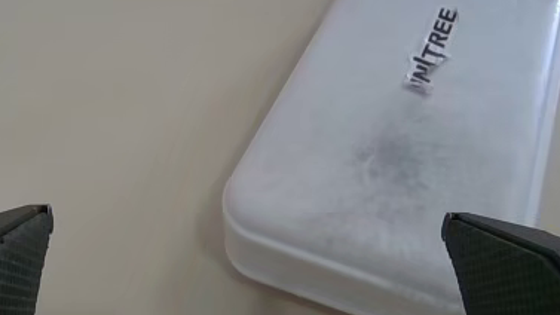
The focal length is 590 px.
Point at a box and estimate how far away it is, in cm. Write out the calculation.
Location: (409, 137)
Edges: (291, 74), (545, 165)
Apparent size = √((545 - 291)² + (165 - 74)²) = 270 px
True size ≈ 7.2 cm
Depth = focal length × true size / apparent size = 590 × 7.2 / 270 = 15.7 cm
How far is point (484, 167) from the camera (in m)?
0.148
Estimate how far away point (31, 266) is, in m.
0.092
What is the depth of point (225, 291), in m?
0.162
